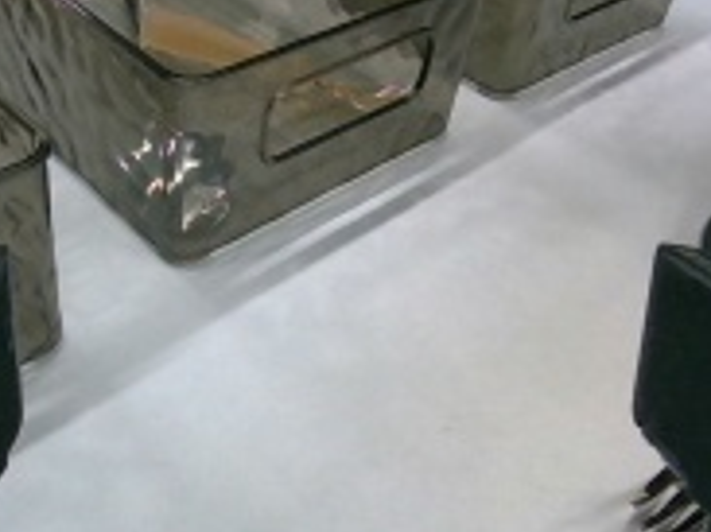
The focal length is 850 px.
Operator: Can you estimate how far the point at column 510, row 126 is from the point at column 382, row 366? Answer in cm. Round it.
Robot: About 16cm.
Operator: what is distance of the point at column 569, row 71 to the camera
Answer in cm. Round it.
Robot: The point at column 569, row 71 sits about 43cm away.
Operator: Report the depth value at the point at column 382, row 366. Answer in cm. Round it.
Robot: Looks like 28cm.
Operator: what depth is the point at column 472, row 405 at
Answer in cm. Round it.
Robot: 27cm.
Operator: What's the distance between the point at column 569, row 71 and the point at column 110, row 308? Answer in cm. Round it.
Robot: Roughly 27cm.
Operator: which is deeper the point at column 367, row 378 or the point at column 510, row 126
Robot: That would be the point at column 510, row 126.
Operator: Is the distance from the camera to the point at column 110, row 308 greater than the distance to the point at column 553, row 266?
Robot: no
